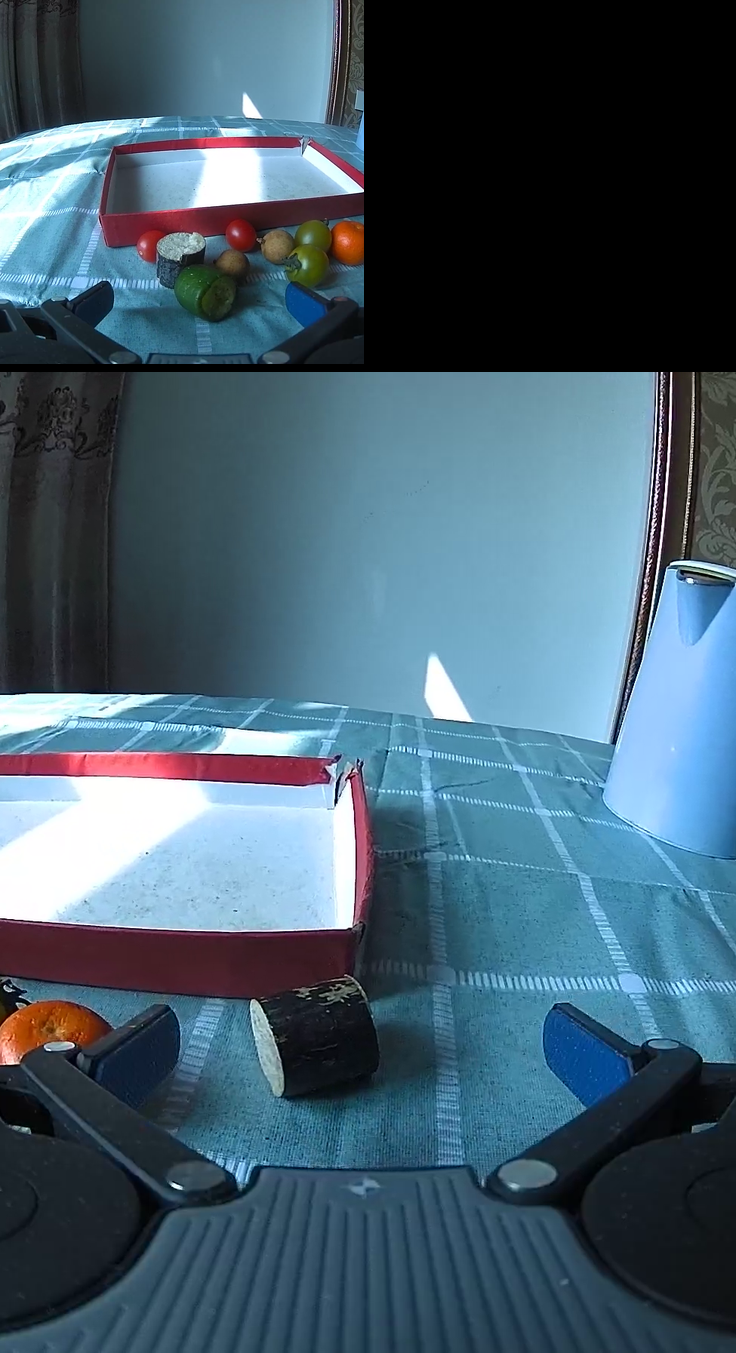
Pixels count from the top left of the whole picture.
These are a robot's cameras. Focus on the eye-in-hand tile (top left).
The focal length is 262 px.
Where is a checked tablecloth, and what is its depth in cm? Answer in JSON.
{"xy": [32, 215], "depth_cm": 25.7}
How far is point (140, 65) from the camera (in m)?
1.073
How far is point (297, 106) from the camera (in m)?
1.055
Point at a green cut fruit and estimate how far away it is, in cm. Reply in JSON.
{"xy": [205, 298], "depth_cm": 14.5}
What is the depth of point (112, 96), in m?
1.170
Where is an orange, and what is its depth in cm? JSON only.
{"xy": [351, 242], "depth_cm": 19.5}
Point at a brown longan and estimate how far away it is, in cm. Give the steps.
Position in the image: (233, 263)
Edge pixels: (220, 254), (247, 272)
Size in pixels = sqrt((247 - 220)**2 + (272 - 254)**2) = 32 px
Real size ~ 2.4 cm
Distance = focal length * real size / size in pixels = 262 * 2.4 / 32 = 19.6 cm
